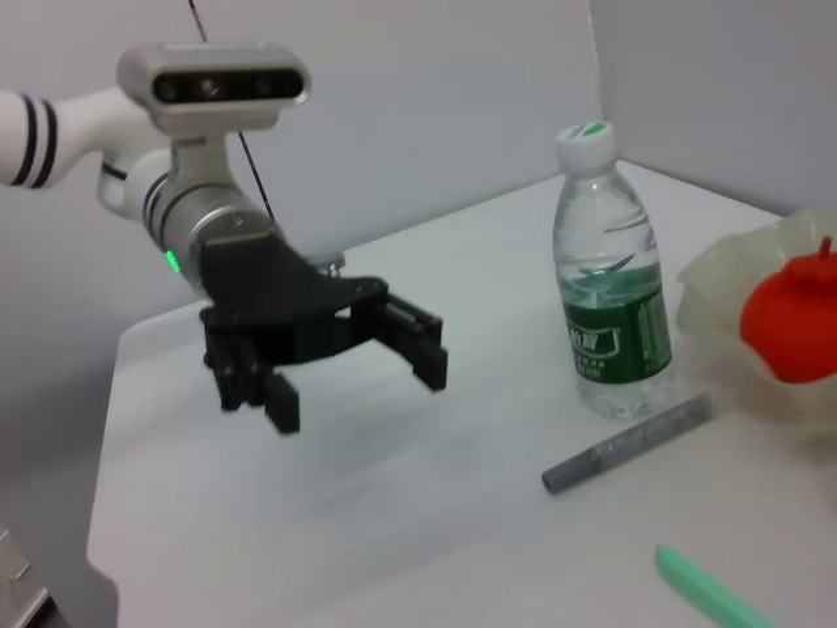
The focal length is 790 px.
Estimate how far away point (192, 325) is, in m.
0.80
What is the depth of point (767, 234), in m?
0.55
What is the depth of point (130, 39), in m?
0.76
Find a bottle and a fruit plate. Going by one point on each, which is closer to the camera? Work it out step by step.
Bottle: pixel (606, 254), depth ~ 43.9 cm
Fruit plate: pixel (719, 281), depth ~ 51.8 cm
Comparison: 43.9 < 51.8
Closer: bottle
